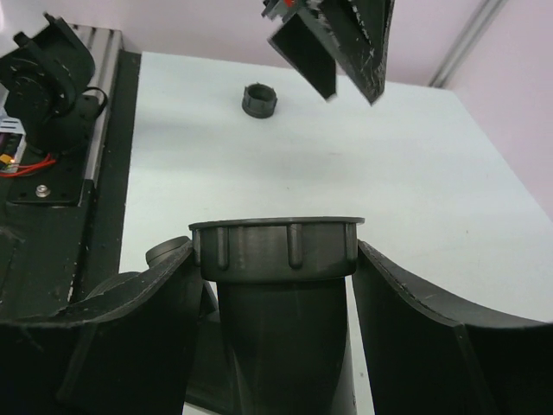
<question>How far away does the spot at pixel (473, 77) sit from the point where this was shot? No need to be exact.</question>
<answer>About 30 inches.</answer>
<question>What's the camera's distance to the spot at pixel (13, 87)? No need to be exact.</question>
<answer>Somewhere near 13 inches.</answer>
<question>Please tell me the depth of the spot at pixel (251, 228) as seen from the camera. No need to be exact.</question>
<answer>The camera is 5 inches from the spot at pixel (251, 228).</answer>
